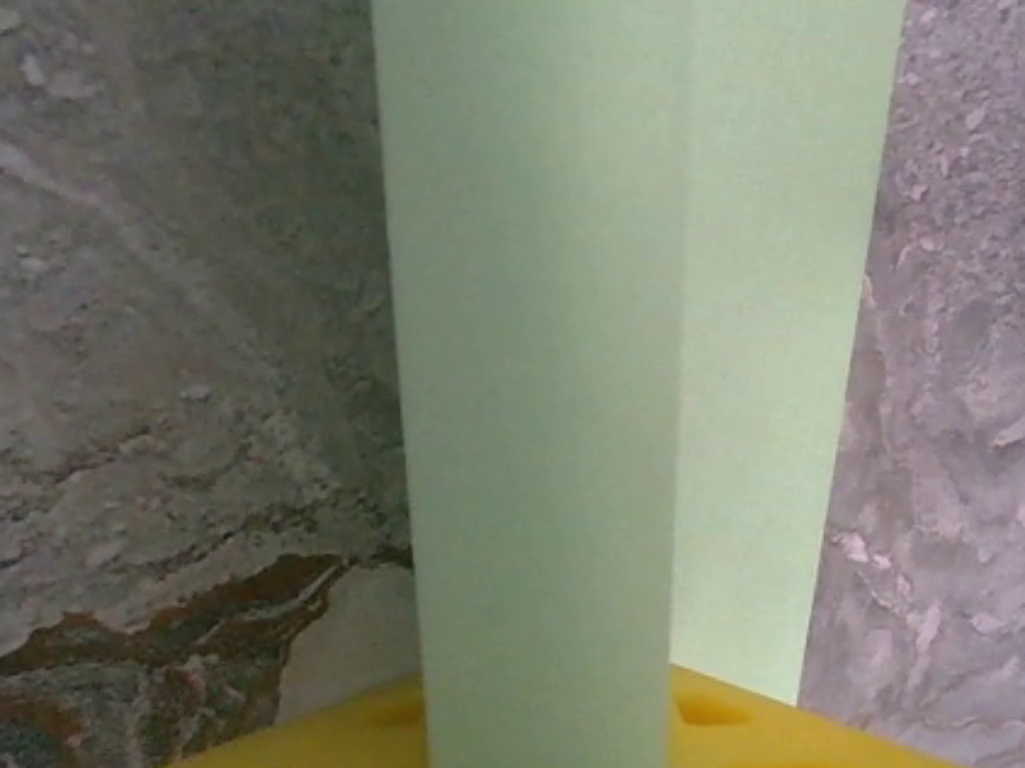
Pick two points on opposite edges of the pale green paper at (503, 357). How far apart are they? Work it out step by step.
Actual size ≈ 1.5 cm
Endpoints: (399, 357), (678, 357)
Size in the image = 678 − 399 = 279 px
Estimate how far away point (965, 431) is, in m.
0.148
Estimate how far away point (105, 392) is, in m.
0.076
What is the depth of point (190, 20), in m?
0.071
